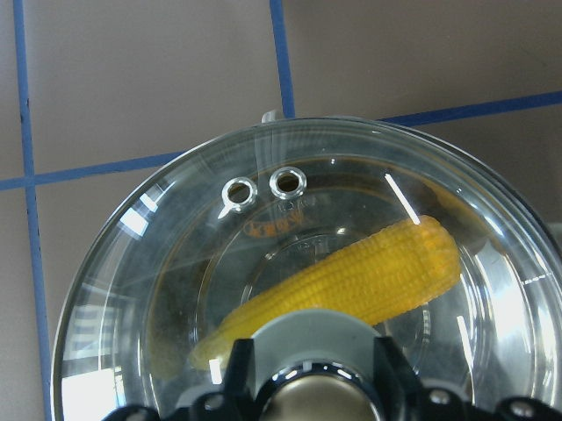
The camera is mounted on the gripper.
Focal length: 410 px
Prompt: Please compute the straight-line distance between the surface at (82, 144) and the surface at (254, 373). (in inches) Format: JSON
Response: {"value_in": 12.0}

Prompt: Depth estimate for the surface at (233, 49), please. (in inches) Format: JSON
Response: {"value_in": 13.9}

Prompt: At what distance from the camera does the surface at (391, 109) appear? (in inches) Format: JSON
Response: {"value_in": 13.1}

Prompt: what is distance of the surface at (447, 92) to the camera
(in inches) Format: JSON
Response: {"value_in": 12.9}

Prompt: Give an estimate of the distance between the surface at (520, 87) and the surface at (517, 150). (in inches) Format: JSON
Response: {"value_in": 2.0}

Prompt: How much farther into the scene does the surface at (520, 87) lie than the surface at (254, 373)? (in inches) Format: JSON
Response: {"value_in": 7.0}

